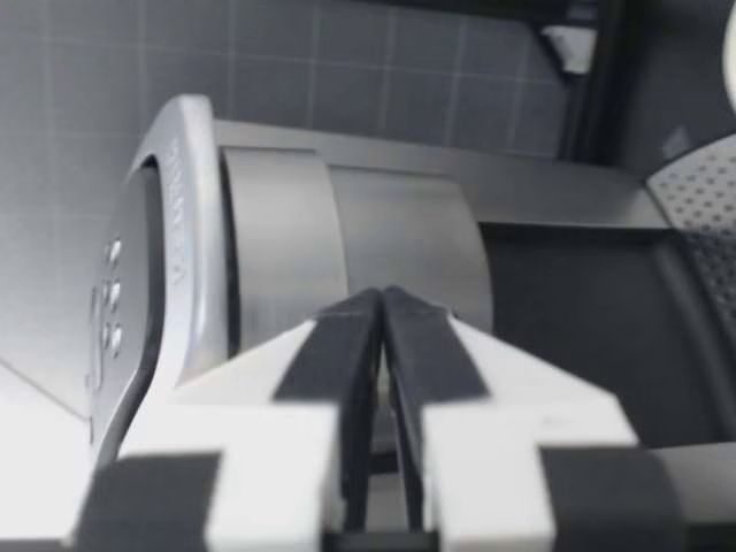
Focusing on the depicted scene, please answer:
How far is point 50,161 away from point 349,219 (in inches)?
9.97

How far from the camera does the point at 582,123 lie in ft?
1.641

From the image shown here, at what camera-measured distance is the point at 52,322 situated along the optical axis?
44.4 cm

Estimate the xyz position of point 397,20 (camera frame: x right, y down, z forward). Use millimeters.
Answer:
(4, -154, 446)

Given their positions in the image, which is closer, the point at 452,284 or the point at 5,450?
the point at 452,284

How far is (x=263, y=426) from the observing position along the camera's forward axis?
2.53 inches

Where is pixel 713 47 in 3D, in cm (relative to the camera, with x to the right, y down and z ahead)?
(17.3, -12.1, 39.3)

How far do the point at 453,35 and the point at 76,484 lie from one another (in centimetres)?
38.6

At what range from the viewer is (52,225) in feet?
1.385

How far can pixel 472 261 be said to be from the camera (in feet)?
0.797

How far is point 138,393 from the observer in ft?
0.692

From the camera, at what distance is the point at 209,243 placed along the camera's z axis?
0.187 metres

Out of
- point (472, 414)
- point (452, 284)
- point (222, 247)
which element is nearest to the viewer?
point (472, 414)

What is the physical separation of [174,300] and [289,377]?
0.127 m

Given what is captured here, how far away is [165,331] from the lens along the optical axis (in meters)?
0.199

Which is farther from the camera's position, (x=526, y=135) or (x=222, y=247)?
(x=526, y=135)

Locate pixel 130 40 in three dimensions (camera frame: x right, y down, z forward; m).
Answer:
(-0.141, -0.125, 0.396)

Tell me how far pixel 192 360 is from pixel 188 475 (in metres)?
0.130

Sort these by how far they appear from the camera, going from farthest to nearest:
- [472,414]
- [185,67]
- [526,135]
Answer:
1. [526,135]
2. [185,67]
3. [472,414]

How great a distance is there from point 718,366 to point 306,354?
12.90 inches

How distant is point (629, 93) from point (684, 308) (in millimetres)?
154

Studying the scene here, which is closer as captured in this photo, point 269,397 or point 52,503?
point 269,397

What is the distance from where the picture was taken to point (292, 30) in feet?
1.392
